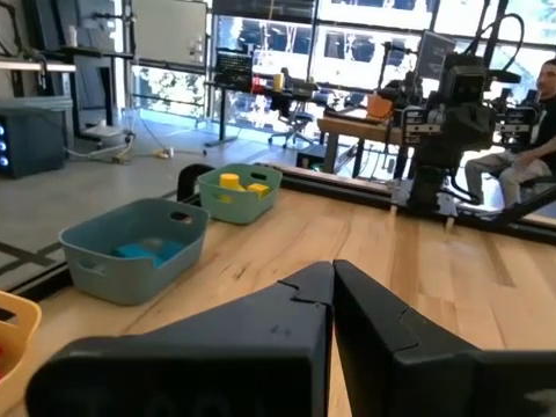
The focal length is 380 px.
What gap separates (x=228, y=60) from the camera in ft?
14.43

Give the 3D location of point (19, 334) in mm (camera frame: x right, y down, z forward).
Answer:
(-186, 91, 276)

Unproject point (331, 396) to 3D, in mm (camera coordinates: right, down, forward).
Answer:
(43, 150, 295)

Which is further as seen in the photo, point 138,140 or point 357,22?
point 138,140

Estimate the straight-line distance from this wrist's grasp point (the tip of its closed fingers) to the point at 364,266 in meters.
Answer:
0.41

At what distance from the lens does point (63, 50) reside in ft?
11.97

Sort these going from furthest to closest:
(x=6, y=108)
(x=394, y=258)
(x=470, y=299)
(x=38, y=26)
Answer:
(x=38, y=26) > (x=6, y=108) > (x=394, y=258) > (x=470, y=299)

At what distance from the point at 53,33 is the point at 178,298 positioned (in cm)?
430.4

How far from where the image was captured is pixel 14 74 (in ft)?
11.76

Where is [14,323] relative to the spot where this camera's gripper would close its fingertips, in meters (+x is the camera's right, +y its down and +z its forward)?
(-0.209, 0.065, 0.173)

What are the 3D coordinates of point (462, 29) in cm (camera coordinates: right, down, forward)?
(187.0, -181.0, 370.0)

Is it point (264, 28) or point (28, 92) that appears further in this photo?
point (264, 28)

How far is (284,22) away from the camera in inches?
168.47

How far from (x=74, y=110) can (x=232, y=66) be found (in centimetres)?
174.3

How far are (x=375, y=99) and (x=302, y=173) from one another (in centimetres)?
158.6

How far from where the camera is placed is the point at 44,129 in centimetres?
318.2

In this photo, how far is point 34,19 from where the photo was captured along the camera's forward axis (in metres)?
3.59

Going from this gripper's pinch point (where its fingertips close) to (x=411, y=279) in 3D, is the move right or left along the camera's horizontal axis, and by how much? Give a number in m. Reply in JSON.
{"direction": "right", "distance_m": 0.162}

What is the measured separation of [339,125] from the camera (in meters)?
2.01

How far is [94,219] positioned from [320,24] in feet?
14.25

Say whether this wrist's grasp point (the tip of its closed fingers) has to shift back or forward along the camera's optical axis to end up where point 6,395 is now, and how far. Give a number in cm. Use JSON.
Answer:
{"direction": "forward", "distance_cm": 13.6}

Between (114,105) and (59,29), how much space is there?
94.6 centimetres

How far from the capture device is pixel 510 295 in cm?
47.0

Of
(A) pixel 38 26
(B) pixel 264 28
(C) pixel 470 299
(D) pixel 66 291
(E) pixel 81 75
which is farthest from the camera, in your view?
(B) pixel 264 28

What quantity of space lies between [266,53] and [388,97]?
2.62 meters

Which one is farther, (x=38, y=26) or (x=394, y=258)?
(x=38, y=26)

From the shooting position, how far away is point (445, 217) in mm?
689
